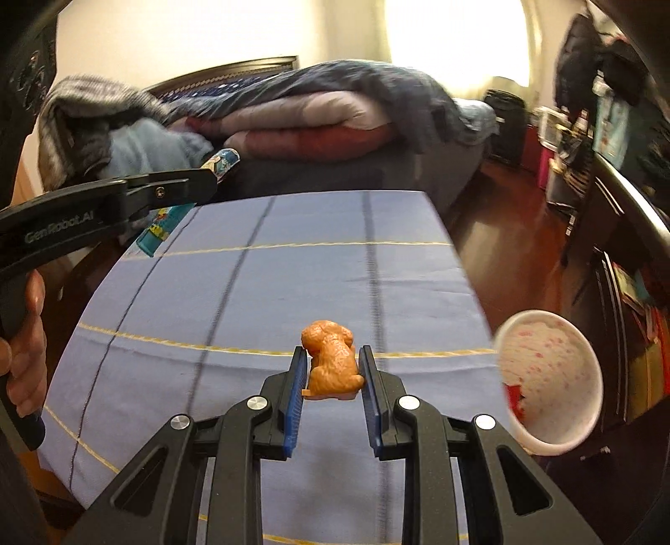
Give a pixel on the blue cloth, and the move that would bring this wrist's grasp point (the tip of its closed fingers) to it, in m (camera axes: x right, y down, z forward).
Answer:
(293, 285), offset (-0.042, -0.040, 0.148)

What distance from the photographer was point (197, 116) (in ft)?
2.554

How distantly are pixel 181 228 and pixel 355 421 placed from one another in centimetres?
43.6

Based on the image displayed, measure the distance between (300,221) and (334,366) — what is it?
299 mm

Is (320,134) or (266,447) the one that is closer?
(266,447)

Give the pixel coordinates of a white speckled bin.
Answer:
(548, 382)

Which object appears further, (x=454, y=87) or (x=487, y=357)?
(x=454, y=87)

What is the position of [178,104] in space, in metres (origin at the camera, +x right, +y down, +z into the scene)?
(-0.788, -0.948, 0.886)

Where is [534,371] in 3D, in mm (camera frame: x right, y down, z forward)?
(394, 160, 360)

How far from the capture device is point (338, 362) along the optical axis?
0.358ft

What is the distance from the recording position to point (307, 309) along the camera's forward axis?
0.826 feet

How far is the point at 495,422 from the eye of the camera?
0.197 feet

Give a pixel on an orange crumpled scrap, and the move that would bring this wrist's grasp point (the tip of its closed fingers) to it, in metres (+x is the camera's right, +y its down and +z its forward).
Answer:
(331,359), offset (-0.001, -0.005, -0.019)

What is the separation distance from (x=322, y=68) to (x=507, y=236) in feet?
3.993

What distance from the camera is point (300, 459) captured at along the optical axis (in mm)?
155

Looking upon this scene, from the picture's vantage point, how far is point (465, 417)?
0.161m

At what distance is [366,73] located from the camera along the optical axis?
370 millimetres

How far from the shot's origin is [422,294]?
9.91 inches

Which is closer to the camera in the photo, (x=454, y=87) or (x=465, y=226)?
(x=465, y=226)

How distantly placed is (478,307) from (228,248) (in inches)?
12.80
